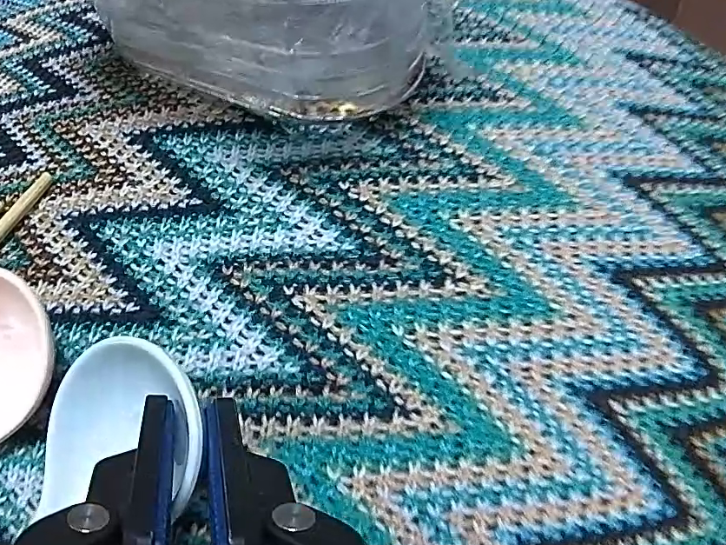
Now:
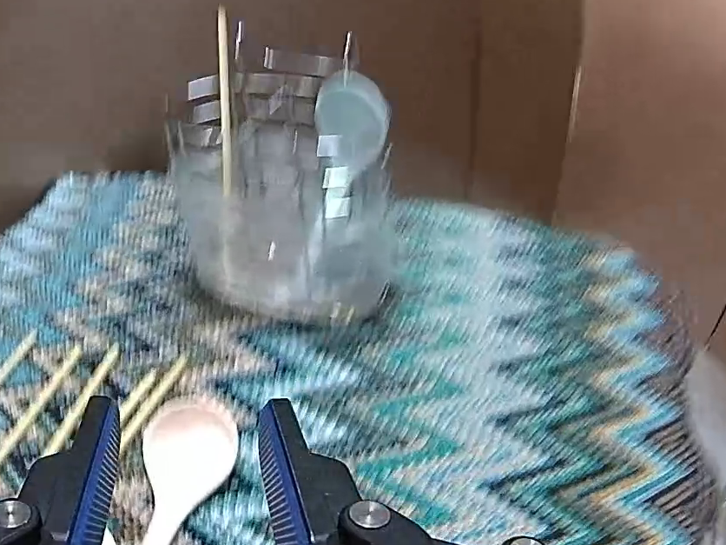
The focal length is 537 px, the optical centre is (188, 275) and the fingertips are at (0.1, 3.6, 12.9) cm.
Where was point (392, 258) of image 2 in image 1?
[434, 31]
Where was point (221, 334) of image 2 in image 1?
[118, 136]
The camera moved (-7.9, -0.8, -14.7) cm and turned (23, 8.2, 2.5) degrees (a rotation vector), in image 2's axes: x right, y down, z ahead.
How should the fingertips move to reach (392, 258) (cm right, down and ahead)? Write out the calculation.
In image 1: (434, 31)
Lens distortion: noticeable, but triangulation still works here
Corrected for the turn = (434, 31) rotated by (-23, -8.2, -2.5) degrees = (323, 260)
Parallax in x = 323 − 392 = -69 px
Pixels from centre = 323 − 188 = 135 px
Depth = (focal length × move right − pixels from centre × move ahead) ÷ parallax = (537 × (-7.9) − 135 × (-14.7)) ÷ (-69) = (-4242.3 − (-1984.5)) ÷ (-69) = -2257.8 ÷ (-69) = 32.7 cm
Right of the camera ≈ 13.1 cm
Down from the camera ≈ -1.1 cm
From the fingertips = (right, down, depth) − fingertips = (13.1, -1.1, 32.7) − (0.1, 3.6, 12.9) = (13.0, -4.7, 19.8) cm
Between the fingers? no
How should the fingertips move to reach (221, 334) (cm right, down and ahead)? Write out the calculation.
In image 1: (118, 136)
Lens distortion: small
Corrected for the turn = (118, 136) rotated by (-23, -8.2, -2.5) degrees = (38, 360)
Parallax in x = 38 − 221 = -183 px
Pixels from centre = 38 − 188 = -150 px
Depth = (focal length × move right − pixels from centre × move ahead) ÷ parallax = (537 × (-7.9) − (-150) × (-14.7)) ÷ (-183) = (-4242.3 − 2205) ÷ (-183) = -6447.3 ÷ (-183) = 35.2 cm
Right of the camera = (x − centre x) × depth ÷ focal length = (221 − 188) × 35.2 ÷ 537 = 2.2 cm
Down from the camera = (y − centre y) × depth ÷ focal length = (334 − 275) × 35.2 ÷ 537 = 3.9 cm
From the fingertips = (right, down, depth) − fingertips = (2.2, 3.9, 35.2) − (0.1, 3.6, 12.9) = (2.1, 0.3, 22.3) cm
Between the fingers? no
